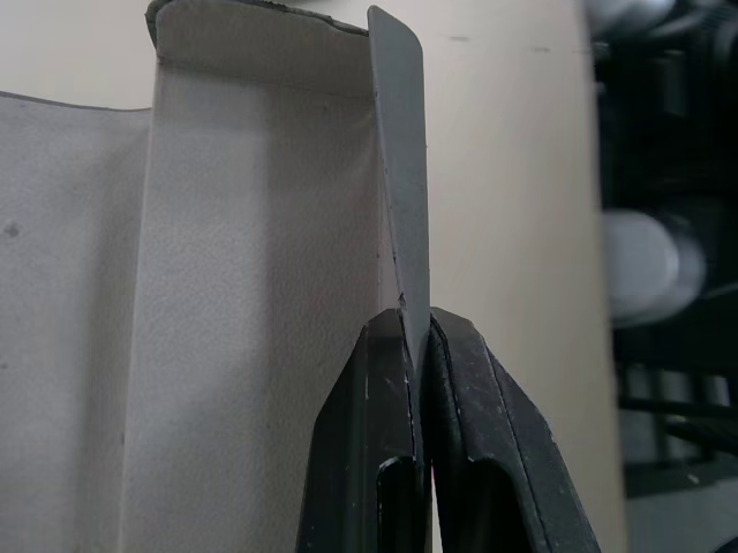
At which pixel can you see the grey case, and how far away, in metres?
[242,288], 0.108 metres

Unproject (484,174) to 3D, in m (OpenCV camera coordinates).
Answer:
(0.040, -0.038, 0.160)

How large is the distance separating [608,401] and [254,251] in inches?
5.16

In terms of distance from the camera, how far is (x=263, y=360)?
0.341 feet

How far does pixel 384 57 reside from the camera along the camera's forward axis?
0.279 feet

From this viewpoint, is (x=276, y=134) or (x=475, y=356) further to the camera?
(x=276, y=134)

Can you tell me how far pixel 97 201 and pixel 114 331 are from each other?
1.44 inches

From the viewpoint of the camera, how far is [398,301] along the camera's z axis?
3.15 inches

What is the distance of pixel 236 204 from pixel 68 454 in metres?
0.071

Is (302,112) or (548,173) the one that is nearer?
(302,112)

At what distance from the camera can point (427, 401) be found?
0.233ft

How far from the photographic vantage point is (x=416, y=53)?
3.67 inches

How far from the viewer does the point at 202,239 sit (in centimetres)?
11.0

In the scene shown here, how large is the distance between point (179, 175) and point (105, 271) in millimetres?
31

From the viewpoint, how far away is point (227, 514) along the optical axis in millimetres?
94

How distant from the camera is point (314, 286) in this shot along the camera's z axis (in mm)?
112

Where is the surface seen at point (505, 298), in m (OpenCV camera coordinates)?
(0.045, 0.006, 0.154)

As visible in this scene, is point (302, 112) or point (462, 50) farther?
point (462, 50)
